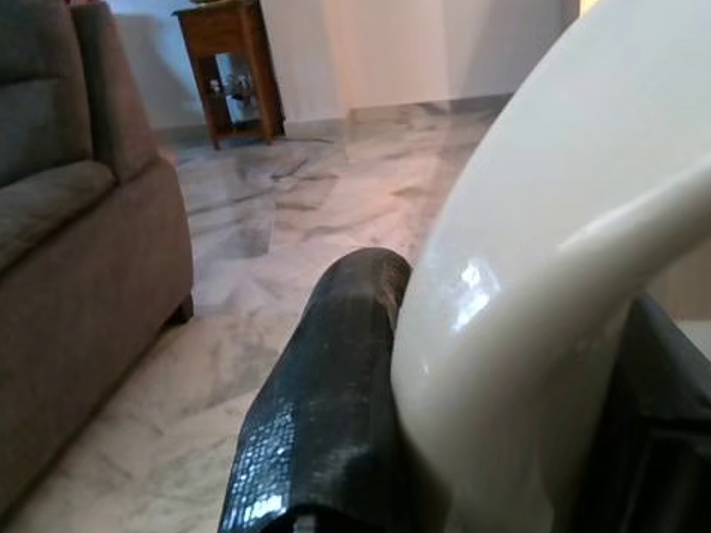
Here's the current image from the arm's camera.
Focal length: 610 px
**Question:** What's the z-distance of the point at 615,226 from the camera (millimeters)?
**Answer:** About 63 millimeters.

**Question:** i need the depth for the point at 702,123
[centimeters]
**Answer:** Looks like 6 centimeters.

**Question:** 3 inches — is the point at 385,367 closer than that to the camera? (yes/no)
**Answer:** yes

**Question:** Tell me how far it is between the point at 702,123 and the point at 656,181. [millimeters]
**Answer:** It comes to 7 millimeters.

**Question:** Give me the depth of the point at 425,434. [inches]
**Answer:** Somewhere near 2 inches.

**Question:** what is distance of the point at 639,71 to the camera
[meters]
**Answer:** Roughly 0.07 meters from the viewpoint.

